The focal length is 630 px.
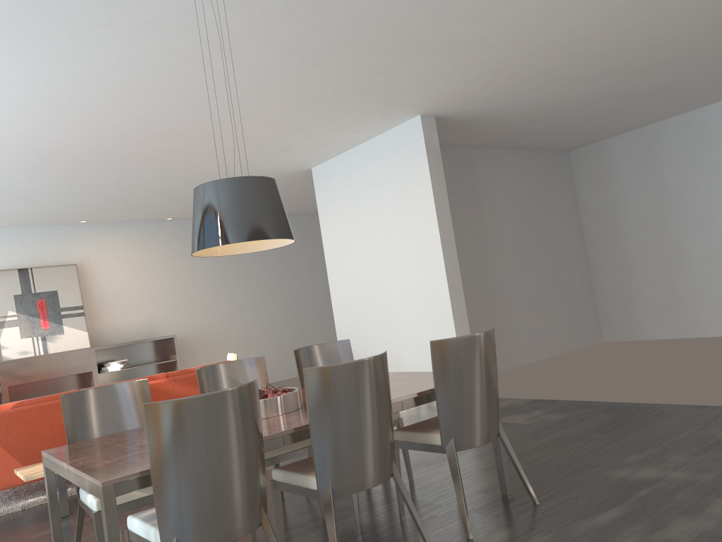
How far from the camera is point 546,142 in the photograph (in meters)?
9.27

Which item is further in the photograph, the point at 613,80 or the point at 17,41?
the point at 613,80

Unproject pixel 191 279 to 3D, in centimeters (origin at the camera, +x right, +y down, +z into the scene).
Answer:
(-299, 24, 1103)

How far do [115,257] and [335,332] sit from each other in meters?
4.51

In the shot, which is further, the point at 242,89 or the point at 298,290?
the point at 298,290

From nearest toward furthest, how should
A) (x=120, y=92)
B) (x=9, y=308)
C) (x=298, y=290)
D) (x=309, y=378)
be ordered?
(x=309, y=378) < (x=120, y=92) < (x=9, y=308) < (x=298, y=290)

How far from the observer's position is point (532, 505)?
3.35 m

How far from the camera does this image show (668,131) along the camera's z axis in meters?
8.97

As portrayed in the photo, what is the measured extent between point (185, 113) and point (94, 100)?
846 millimetres

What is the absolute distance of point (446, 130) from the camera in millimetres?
7722

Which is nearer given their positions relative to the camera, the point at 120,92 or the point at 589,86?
the point at 120,92

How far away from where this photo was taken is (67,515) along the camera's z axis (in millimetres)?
4568

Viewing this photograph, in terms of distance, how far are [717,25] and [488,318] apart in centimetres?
441

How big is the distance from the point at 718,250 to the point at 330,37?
6675 mm

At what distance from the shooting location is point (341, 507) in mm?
3805

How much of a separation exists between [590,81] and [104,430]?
5706mm

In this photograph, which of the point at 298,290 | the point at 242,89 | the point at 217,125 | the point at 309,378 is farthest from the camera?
the point at 298,290

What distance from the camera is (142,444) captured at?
9.60ft

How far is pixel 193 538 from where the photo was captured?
7.63ft

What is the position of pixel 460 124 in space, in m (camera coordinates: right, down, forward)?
(1.20, -1.69, 7.52)

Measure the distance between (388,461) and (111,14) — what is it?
303cm

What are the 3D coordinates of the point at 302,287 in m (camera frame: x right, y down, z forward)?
(-1.16, 0.44, 12.35)

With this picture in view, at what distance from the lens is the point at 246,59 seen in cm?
470
